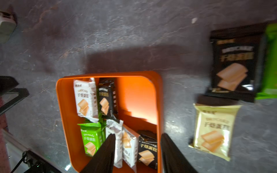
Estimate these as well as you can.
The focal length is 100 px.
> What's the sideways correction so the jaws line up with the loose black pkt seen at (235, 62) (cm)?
right: 12.1cm
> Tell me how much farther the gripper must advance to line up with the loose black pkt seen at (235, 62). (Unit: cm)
5.7cm
